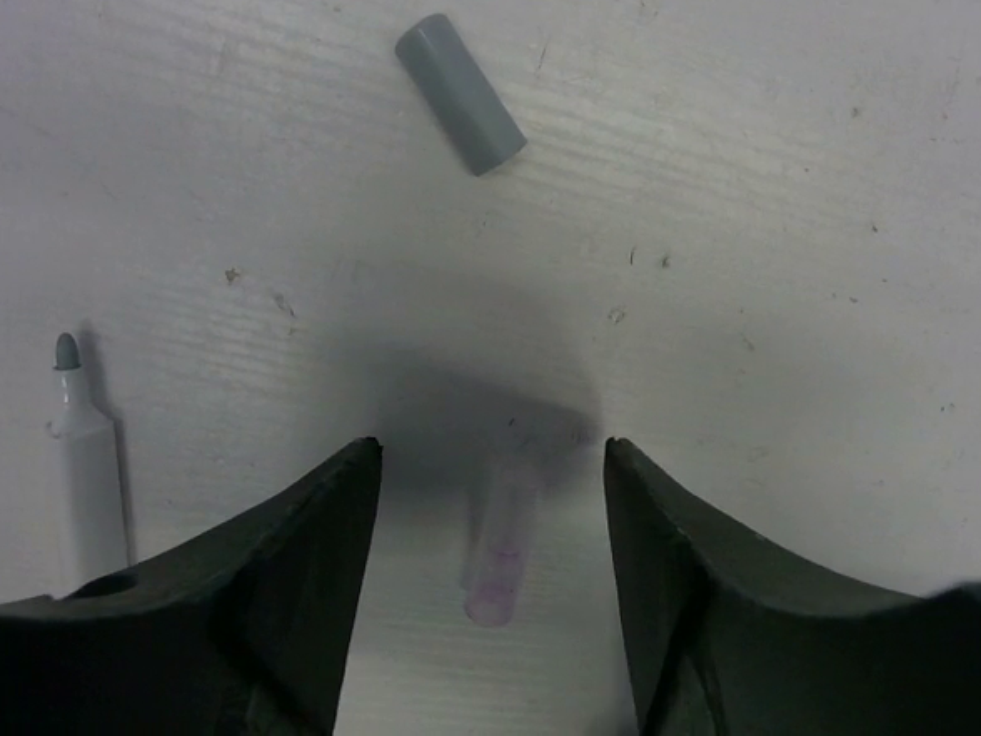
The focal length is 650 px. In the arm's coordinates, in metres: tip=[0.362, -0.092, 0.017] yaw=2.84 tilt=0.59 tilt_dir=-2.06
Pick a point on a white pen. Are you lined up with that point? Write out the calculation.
White pen: pixel (85, 481)
Where the gripper would land: (497, 435)
Gap right in the image ≈ -0.090 m
Gap up in the image ≈ -0.004 m
Image right, in the arm's axes = (cos(yaw), sin(yaw)) = (cos(2.84), sin(2.84)) = (-0.955, 0.297)
Image up, in the arm's axes = (-sin(yaw), cos(yaw)) = (-0.297, -0.955)
Move = gap right * image right + gap up * image up = -0.090 * (-0.955, 0.297) + (-0.004) * (-0.297, -0.955) = (0.087, -0.023) m
New position = tip + move = (0.362, -0.092) + (0.087, -0.023) = (0.449, -0.115) m
Distance to move = sqrt(0.087^2 + (-0.023)^2) = 0.090 m
Lined up (within 0.02 m)? 0.090 >= 0.02, so no
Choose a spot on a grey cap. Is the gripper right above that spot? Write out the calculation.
Grey cap: pixel (471, 114)
Where the gripper would land: (497, 435)
Gap right in the image ≈ -0.006 m
Gap up in the image ≈ 0.073 m
Image right, in the arm's axes = (cos(yaw), sin(yaw)) = (cos(2.84), sin(2.84)) = (-0.955, 0.297)
Image up, in the arm's axes = (-sin(yaw), cos(yaw)) = (-0.297, -0.955)
Move = gap right * image right + gap up * image up = -0.006 * (-0.955, 0.297) + 0.073 * (-0.297, -0.955) = (-0.016, -0.071) m
New position = tip + move = (0.362, -0.092) + (-0.016, -0.071) = (0.346, -0.163) m
Distance to move = sqrt((-0.016)^2 + (-0.071)^2) = 0.073 m
Lined up (within 0.02 m)? 0.073 >= 0.02, so no
